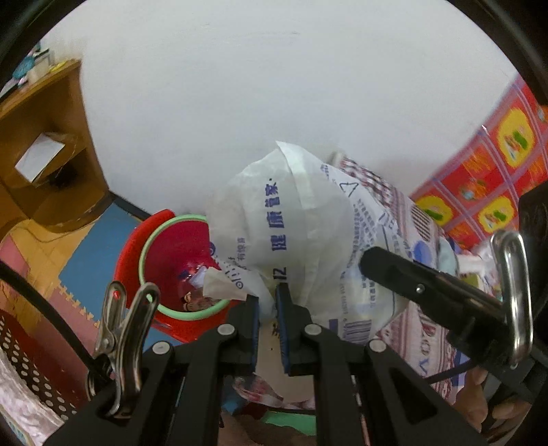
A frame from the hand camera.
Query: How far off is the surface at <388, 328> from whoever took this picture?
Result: 19.9 centimetres
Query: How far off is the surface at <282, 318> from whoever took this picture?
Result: 8.4 centimetres
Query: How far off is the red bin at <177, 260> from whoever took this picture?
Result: 60.9 centimetres
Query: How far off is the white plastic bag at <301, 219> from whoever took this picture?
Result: 10.1 centimetres
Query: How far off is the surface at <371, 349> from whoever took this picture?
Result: 6.2 centimetres
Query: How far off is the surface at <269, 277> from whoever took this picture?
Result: 10.1 centimetres
